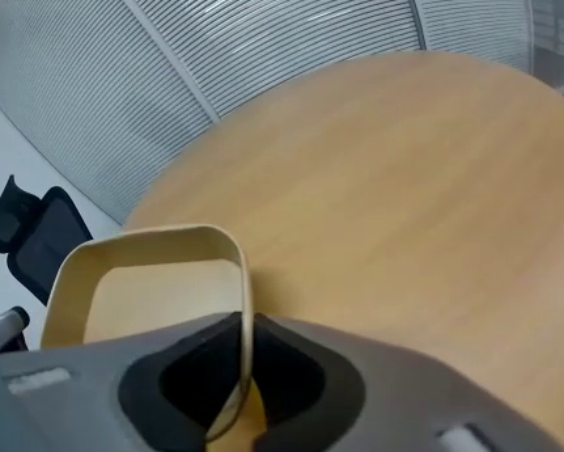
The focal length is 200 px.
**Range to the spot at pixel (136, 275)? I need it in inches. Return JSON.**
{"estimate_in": 5.3}

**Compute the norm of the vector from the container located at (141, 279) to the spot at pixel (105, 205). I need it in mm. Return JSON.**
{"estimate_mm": 1482}

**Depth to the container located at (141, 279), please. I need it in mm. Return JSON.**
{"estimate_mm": 135}

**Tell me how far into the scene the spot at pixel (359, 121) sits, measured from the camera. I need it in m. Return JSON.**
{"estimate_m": 0.300}

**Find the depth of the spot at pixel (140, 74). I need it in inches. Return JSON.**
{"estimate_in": 24.1}

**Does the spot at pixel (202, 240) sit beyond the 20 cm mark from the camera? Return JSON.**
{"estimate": false}

